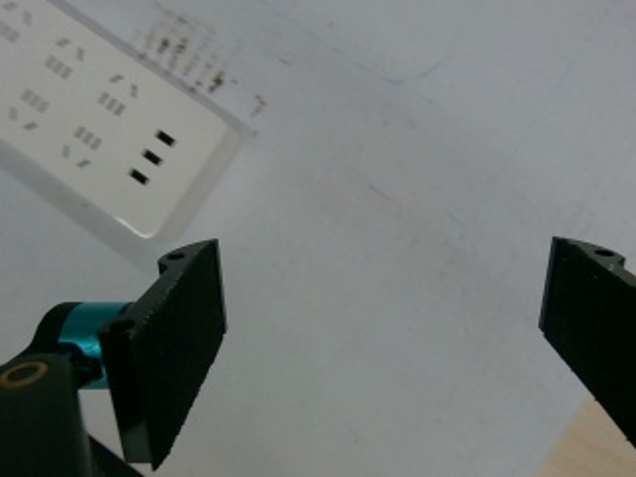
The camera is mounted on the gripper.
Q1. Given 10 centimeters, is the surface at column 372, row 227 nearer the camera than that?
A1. no

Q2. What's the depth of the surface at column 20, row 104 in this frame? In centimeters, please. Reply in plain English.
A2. The camera's distance to the surface at column 20, row 104 comes out to 27.3 centimeters.

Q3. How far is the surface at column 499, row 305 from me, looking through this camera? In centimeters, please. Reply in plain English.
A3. From where the picture was taken, the surface at column 499, row 305 is about 27.0 centimeters away.

